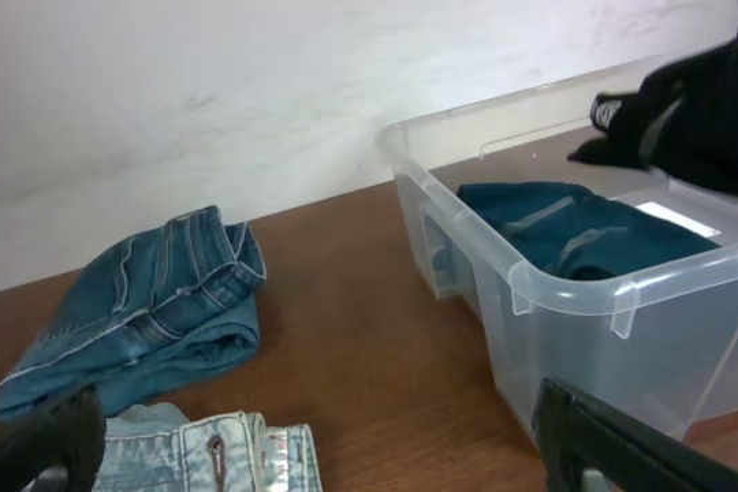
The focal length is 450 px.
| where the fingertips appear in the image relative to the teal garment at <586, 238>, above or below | below |
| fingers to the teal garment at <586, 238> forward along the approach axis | 18.3 centimeters |
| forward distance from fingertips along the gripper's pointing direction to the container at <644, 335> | 7.8 centimeters |
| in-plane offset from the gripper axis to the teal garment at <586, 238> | right by 16.7 centimeters and down by 4.6 centimeters |
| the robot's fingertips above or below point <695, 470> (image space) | above |
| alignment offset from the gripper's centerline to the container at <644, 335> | right by 13.5 centimeters and down by 4.1 centimeters |
